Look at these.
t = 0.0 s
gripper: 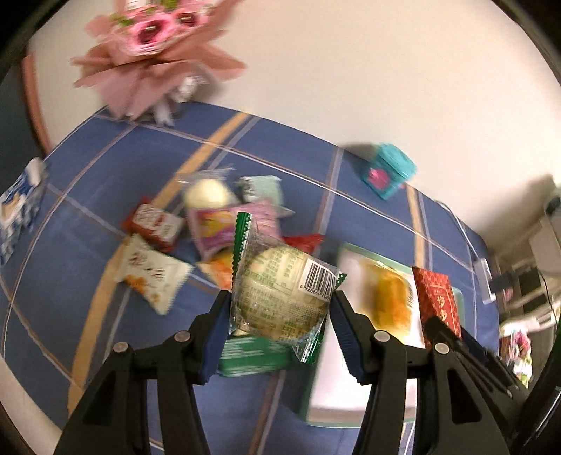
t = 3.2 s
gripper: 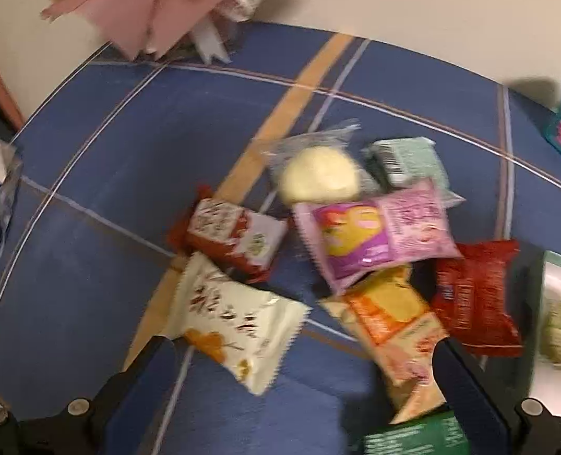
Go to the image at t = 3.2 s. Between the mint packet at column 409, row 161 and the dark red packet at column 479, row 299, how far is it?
Somewhere around 12.1 cm.
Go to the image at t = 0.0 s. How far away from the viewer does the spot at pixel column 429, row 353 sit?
6.3 cm from the camera.
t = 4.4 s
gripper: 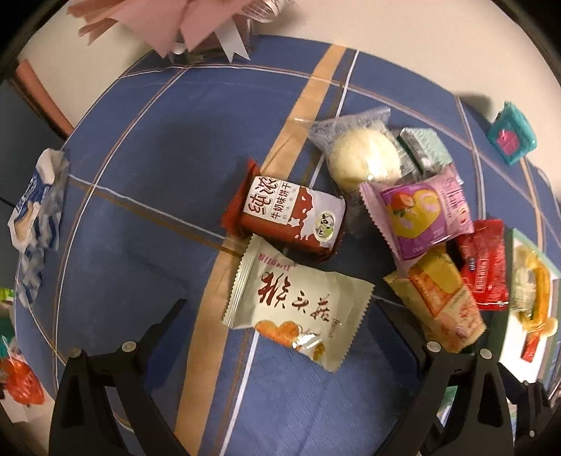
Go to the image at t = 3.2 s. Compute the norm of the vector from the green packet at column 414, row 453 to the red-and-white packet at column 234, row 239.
Roughly 17.8 cm.
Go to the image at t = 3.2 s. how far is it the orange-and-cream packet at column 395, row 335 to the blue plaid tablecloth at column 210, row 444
My estimate is 13.8 cm.
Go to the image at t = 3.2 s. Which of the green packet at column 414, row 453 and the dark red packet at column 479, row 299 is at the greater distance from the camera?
The dark red packet is further.
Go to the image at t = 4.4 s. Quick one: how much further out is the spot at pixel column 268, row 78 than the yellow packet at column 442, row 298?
The spot at pixel column 268, row 78 is 9.6 cm farther back.
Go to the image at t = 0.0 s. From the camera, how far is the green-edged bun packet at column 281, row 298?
Estimated at 10.5 cm.
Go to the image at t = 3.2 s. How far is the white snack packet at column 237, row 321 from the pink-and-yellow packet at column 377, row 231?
Roughly 10.2 cm.
